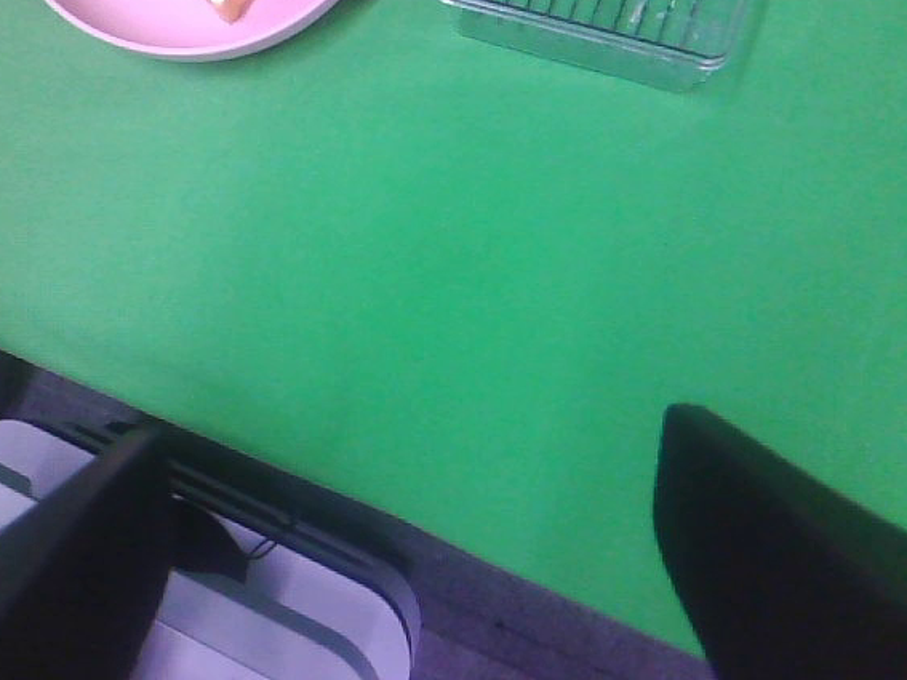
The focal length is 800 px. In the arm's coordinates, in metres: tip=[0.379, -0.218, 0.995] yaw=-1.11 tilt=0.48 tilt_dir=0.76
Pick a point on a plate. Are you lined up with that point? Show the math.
Plate: pixel (151, 15)
Going straight down, the gripper lands at: (466, 382)
Error right in the image: about -0.166 m
Error up in the image: about 0.188 m
Image right, in the arm's axes = (cos(yaw), sin(yaw)) = (cos(-1.11), sin(-1.11)) = (0.445, -0.896)
Image up, in the arm's axes = (-sin(yaw), cos(yaw)) = (0.896, 0.445)
Move = error right * image right + error up * image up = -0.166 * (0.445, -0.896) + 0.188 * (0.896, 0.445) = (0.095, 0.232) m
New position = tip + move = (0.379, -0.218) + (0.095, 0.232) = (0.474, 0.014) m
Length of the move = sqrt(0.095^2 + 0.232^2) = 0.251 m
Lined up (within 0.02 m)? 0.251 >= 0.02, so no
